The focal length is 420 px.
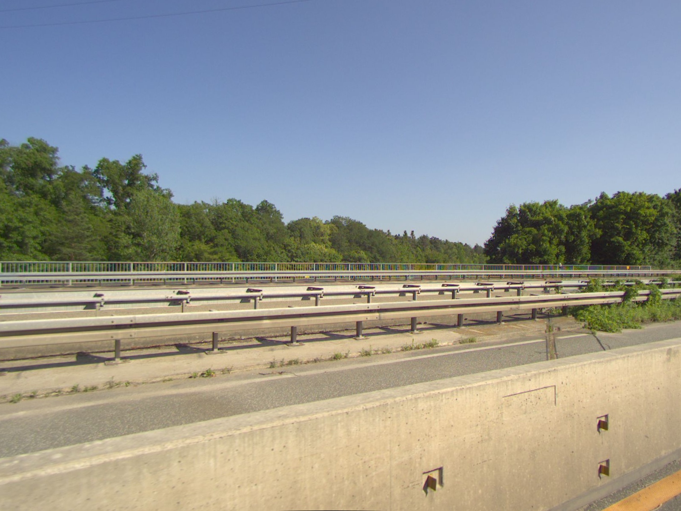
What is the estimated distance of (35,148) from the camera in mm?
57304

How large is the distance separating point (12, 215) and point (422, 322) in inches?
1766

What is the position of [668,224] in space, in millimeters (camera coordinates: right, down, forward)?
(39794, -3615, 51461)

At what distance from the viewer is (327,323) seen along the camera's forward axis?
8.16 meters

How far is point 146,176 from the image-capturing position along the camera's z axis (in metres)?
70.4

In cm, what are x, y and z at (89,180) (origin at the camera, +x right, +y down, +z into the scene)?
(-3484, -996, 5767)

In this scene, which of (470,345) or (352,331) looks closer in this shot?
(470,345)

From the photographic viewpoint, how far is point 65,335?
16.6 ft

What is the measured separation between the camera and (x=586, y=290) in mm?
11225

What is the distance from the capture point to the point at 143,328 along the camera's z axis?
549 cm

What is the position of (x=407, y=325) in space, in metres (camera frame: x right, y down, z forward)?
(1.40, 1.41, 8.77)

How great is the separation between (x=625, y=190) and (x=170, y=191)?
67.0m

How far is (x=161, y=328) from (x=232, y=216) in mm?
73702

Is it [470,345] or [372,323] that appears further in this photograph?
[372,323]

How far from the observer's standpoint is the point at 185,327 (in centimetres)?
582

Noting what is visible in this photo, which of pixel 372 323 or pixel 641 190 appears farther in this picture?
pixel 641 190

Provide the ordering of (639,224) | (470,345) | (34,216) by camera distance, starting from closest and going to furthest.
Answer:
1. (470,345)
2. (34,216)
3. (639,224)

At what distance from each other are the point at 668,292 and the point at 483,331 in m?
9.74

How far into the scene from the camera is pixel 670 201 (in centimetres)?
5545

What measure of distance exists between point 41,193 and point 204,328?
60512 mm

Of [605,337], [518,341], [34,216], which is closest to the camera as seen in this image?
[518,341]

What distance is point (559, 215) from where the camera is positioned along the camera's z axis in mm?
42008

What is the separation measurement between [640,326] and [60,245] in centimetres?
5131
